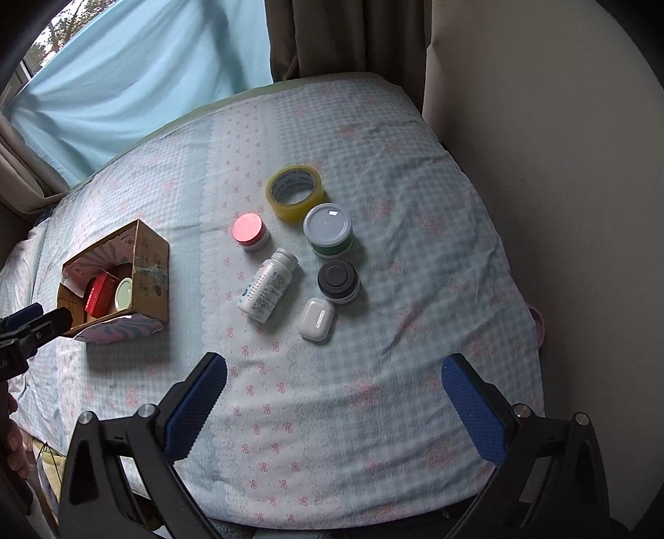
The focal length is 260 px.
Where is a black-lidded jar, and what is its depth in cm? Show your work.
Position in the image: (337, 275)
Edge pixels: (327, 263), (352, 300)
Span in the image = sqrt((352 - 327)^2 + (300 - 263)^2) = 45 px
Real span ≈ 6.0 cm
Depth = focal length * real span / span in the image = 260 * 6.0 / 45 = 34.7 cm
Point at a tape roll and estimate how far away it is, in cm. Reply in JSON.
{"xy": [289, 180], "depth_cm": 42.4}
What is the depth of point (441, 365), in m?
0.310
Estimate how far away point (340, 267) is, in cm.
33.3
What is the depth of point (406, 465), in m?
0.269
